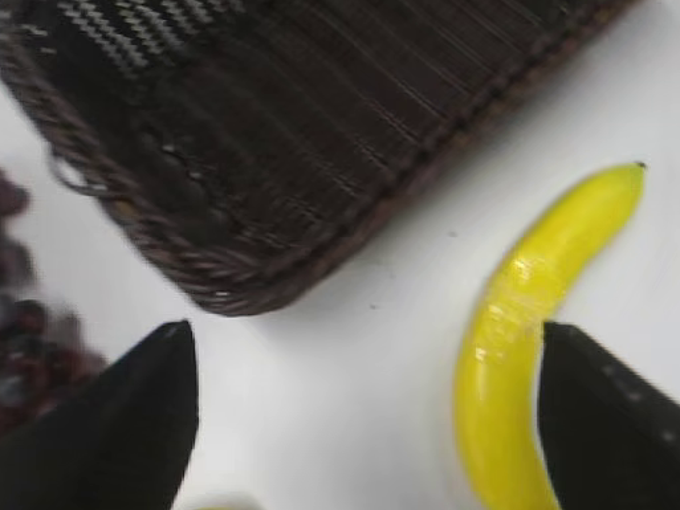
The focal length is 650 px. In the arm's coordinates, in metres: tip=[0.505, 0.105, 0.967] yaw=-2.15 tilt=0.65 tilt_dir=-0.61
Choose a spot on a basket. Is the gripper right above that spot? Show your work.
Basket: at (236, 276)
Spot straight below the gripper: (354, 386)
Offset right in the picture ≈ -0.045 m
Offset up in the picture ≈ 0.038 m
Picture right, in the arm's axes = (cos(yaw), sin(yaw)) = (cos(-2.15), sin(-2.15)) = (-0.547, -0.837)
Picture up, in the arm's axes = (-sin(yaw), cos(yaw)) = (0.837, -0.547)
Move = offset right × picture right + offset up × picture up = -0.045 × (-0.547, -0.837) + 0.038 × (0.837, -0.547) = (0.056, 0.017) m
Target = tip + move = (0.505, 0.105) + (0.056, 0.017) = (0.561, 0.122) m
Distance to move = √(0.056² + 0.017²) = 0.059 m
Lined up (within 0.02 m)? 0.059 ≥ 0.02, so no
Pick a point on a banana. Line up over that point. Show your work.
Banana: at (526, 322)
Spot straight below the gripper: (354, 386)
Offset right in the picture ≈ 0.082 m
Offset up in the picture ≈ 0.030 m
Picture right, in the arm's axes = (cos(yaw), sin(yaw)) = (cos(-2.15), sin(-2.15)) = (-0.547, -0.837)
Picture up, in the arm's axes = (-sin(yaw), cos(yaw)) = (0.837, -0.547)
Move = offset right × picture right + offset up × picture up = 0.082 × (-0.547, -0.837) + 0.030 × (0.837, -0.547) = (-0.020, -0.085) m
Target = tip + move = (0.505, 0.105) + (-0.020, -0.085) = (0.485, 0.020) m
Distance to move = √((-0.020)² + (-0.085)²) = 0.087 m
Already lined up (within 0.02 m)? 0.087 ≥ 0.02, so no
